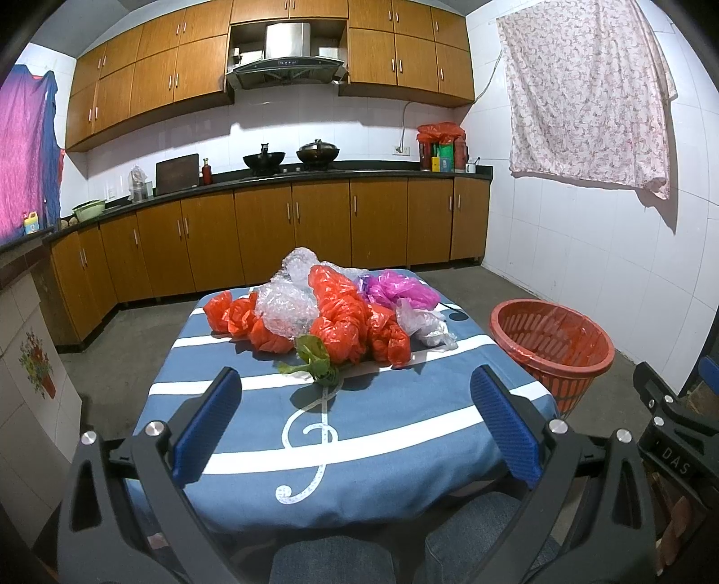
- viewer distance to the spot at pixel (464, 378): 0.35 m.
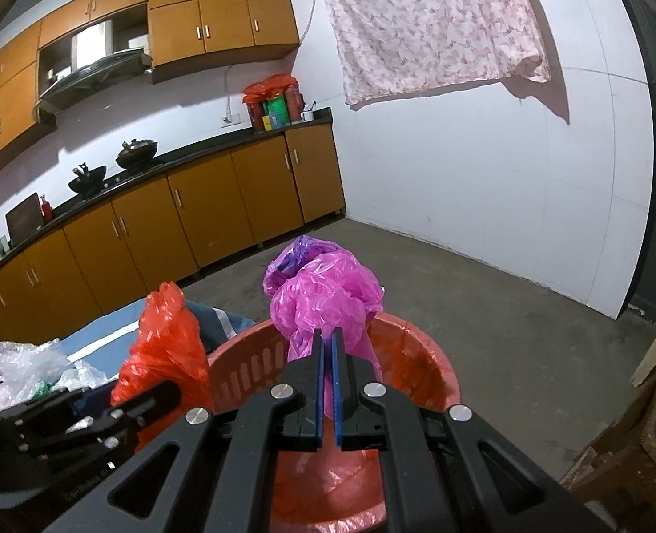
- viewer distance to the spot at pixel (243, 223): 1.70 m.
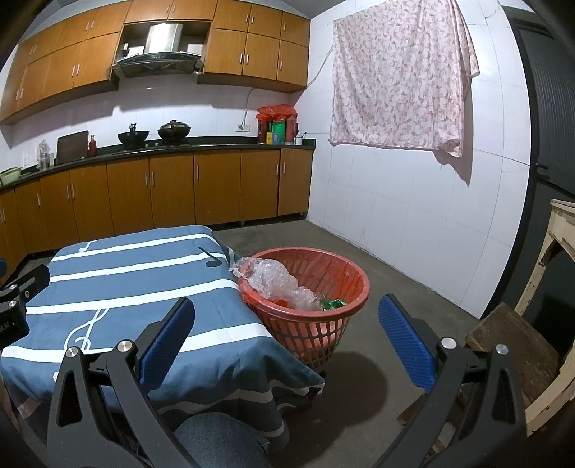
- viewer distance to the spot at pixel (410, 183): 1.30 m.
